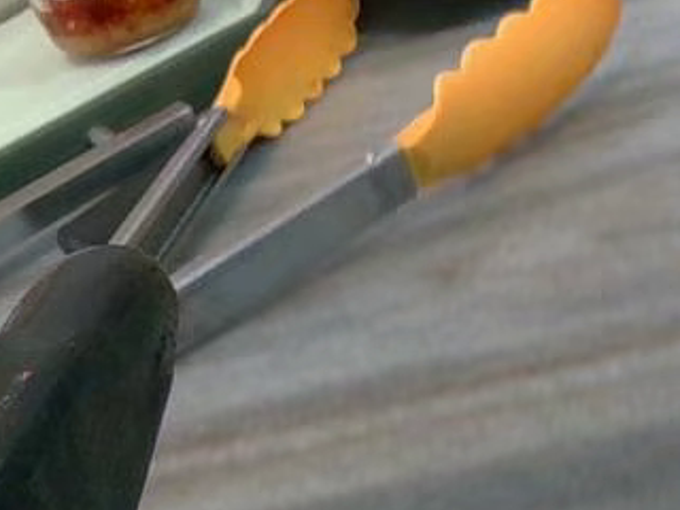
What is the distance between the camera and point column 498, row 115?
0.233m
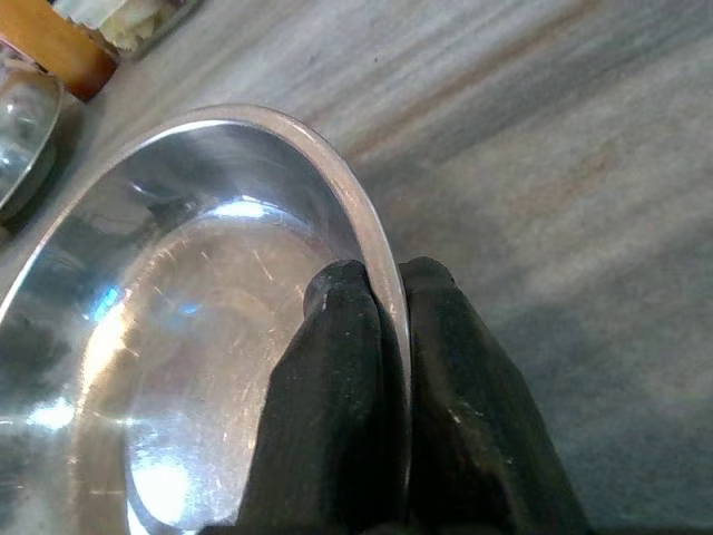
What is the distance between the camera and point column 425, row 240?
0.129m
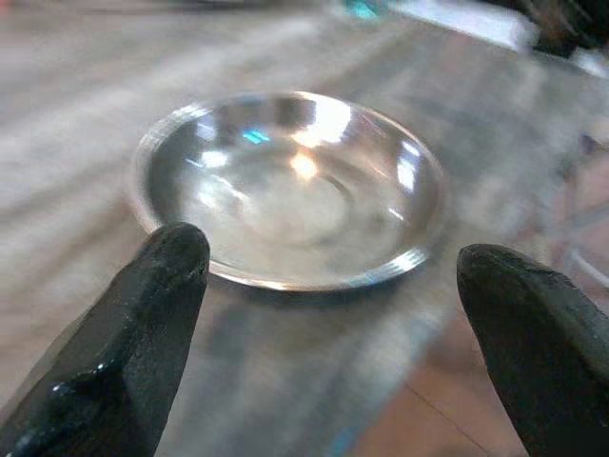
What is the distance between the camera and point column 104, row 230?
0.197m
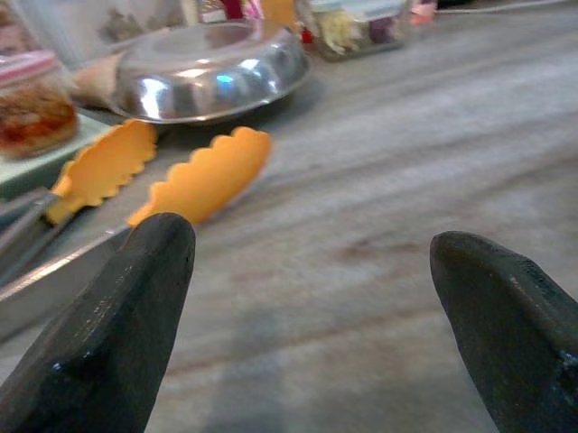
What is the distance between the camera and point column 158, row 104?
0.269m
